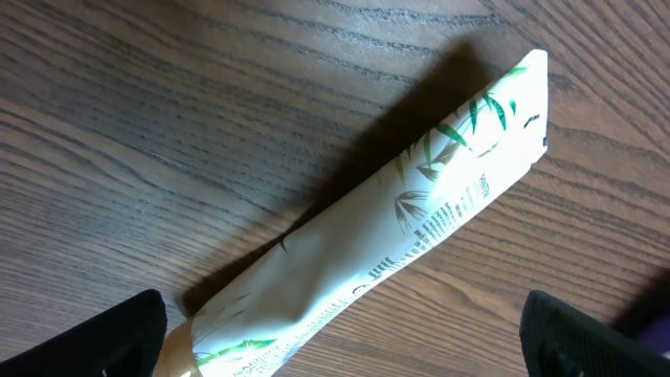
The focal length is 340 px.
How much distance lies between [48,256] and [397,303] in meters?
0.19

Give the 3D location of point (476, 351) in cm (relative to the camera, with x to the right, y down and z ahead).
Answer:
(10.3, 12.0, 24.9)

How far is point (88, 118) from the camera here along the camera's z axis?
13.5cm

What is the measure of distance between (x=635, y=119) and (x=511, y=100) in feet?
0.35

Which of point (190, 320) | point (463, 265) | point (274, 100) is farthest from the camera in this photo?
point (463, 265)

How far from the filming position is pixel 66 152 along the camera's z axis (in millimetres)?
140

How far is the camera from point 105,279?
17.2 centimetres

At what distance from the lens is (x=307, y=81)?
140 millimetres

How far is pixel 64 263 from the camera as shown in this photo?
165mm

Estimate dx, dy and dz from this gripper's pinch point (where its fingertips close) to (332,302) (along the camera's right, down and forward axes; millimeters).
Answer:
(-1, 11, 39)

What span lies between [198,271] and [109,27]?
11.7 cm

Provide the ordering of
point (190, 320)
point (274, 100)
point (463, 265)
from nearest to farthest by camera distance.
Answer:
1. point (274, 100)
2. point (190, 320)
3. point (463, 265)

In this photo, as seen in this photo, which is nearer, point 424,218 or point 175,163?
point 424,218

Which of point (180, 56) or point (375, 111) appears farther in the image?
point (375, 111)

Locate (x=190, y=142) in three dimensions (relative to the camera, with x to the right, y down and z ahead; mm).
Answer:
(-63, -20, 146)

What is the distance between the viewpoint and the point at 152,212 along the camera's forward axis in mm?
158

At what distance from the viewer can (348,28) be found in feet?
0.44

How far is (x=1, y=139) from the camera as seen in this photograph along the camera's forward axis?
0.13 meters

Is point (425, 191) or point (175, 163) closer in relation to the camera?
point (425, 191)

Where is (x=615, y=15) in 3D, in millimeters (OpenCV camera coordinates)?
(120, -75, 145)

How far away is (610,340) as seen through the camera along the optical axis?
0.215ft

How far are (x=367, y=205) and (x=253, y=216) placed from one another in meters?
0.06

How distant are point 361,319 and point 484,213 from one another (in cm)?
9.9

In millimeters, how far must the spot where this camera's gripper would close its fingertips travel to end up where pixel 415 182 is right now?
55

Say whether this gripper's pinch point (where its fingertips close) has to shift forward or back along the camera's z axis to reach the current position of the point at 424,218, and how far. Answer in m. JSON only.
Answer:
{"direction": "forward", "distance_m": 0.032}

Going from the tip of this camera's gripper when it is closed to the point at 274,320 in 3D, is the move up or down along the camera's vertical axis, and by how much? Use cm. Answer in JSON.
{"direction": "down", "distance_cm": 2.1}
